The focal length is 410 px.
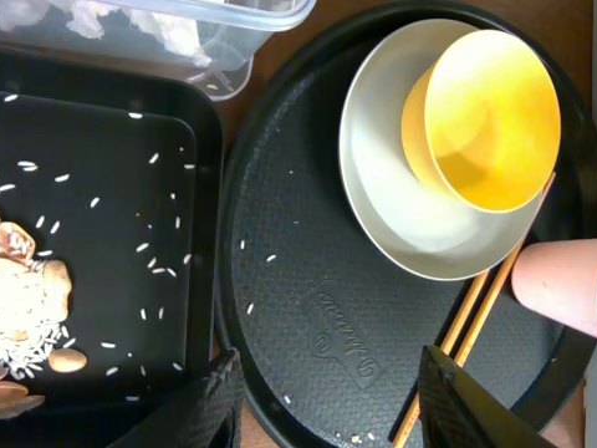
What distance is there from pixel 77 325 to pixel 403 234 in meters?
0.215

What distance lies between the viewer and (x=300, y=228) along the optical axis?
10.69 inches

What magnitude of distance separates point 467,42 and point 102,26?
21.6 centimetres

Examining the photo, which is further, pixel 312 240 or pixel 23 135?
pixel 312 240

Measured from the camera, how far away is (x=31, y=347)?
0.224 metres

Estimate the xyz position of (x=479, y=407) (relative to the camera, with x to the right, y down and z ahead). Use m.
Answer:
(0.029, 0.030, 0.062)

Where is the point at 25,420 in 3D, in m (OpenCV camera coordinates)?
(-0.142, 0.103, 0.223)

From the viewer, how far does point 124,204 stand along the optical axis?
23.8 centimetres

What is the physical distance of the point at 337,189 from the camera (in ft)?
0.916

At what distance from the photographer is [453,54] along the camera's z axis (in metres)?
0.271

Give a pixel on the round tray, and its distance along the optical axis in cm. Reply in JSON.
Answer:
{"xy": [307, 286], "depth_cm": 27.5}

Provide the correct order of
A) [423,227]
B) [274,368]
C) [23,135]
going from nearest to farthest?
[23,135] < [274,368] < [423,227]

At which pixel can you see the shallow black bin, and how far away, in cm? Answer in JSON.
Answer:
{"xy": [122, 162], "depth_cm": 23.7}

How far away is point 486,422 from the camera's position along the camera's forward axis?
58 mm

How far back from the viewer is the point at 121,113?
0.236m

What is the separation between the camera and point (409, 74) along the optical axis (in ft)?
0.955

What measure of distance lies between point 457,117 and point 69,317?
29.2 cm

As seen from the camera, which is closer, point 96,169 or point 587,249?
point 96,169

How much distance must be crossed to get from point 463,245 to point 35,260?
285mm
